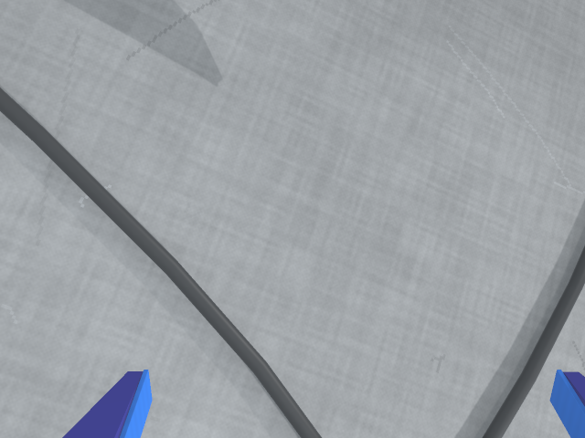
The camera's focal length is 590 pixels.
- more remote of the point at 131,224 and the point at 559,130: point at 559,130
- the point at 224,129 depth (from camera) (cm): 14.7
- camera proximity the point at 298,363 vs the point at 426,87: point at 298,363
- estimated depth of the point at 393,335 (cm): 14.9
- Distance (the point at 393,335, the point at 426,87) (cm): 7.0
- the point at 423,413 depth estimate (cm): 14.7
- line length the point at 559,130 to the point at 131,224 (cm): 12.8
